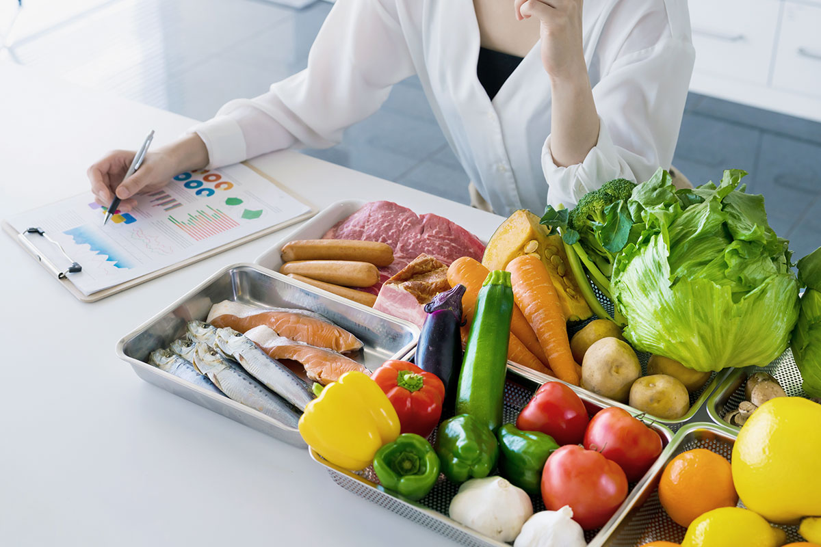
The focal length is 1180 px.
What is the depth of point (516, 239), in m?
1.148
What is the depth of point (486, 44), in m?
1.471
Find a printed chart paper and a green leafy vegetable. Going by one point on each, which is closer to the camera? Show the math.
Printed chart paper: pixel (161, 223), depth ≈ 134.3 cm
Green leafy vegetable: pixel (705, 275), depth ≈ 97.0 cm
Depths: 97.0 < 134.3
Closer: green leafy vegetable
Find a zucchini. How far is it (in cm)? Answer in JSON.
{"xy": [487, 352], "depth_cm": 100.3}
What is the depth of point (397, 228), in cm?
129.0
